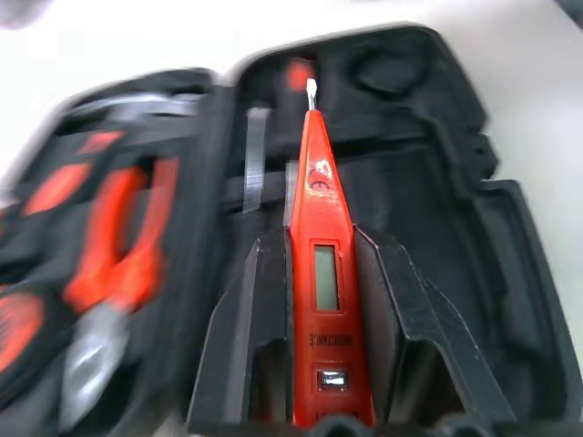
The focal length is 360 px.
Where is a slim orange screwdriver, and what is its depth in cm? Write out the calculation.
Location: (321, 273)
Edges: (291, 253), (354, 252)
Size in the image = sqrt((354 - 291)^2 + (253 - 252)^2) = 63 px
Physical size ≈ 1.5 cm
Depth = focal length * physical size / size in the image = 360 * 1.5 / 63 = 8.6 cm
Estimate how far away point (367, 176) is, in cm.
17.9
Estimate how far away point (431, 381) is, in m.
0.058
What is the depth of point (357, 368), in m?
0.072
